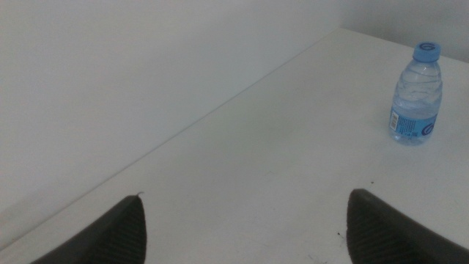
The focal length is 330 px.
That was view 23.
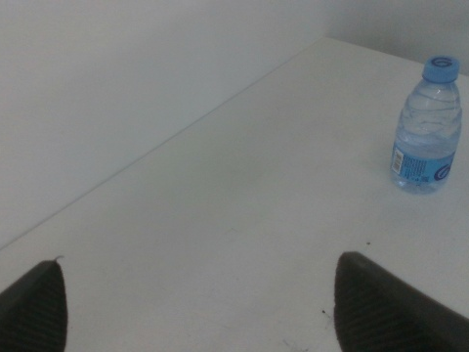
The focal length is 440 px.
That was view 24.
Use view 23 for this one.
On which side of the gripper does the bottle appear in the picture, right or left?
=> Right.
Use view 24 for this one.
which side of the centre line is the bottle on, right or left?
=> Right.
